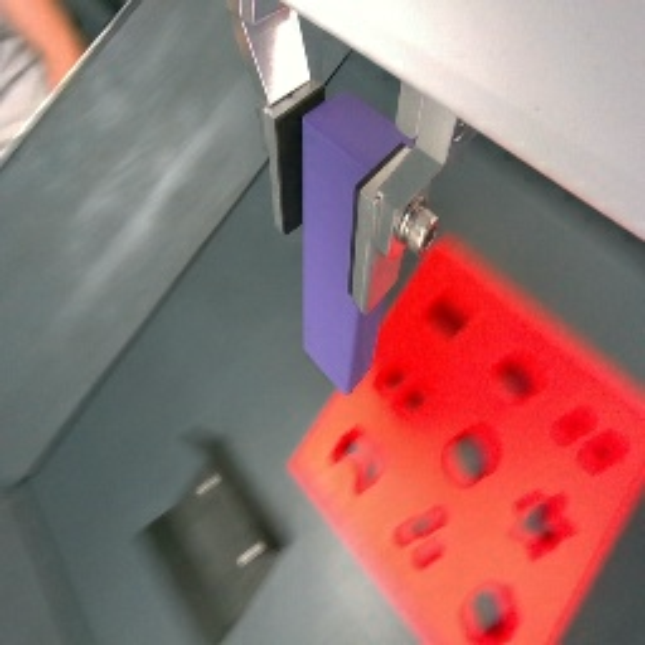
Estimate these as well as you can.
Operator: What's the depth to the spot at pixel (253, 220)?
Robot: ~0.529 m
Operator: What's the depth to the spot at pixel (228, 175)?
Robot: ~0.528 m
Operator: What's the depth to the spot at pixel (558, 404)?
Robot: ~0.342 m
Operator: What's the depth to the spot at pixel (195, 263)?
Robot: ~0.533 m
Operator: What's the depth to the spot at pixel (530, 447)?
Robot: ~0.339 m
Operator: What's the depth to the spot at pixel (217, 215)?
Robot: ~0.531 m
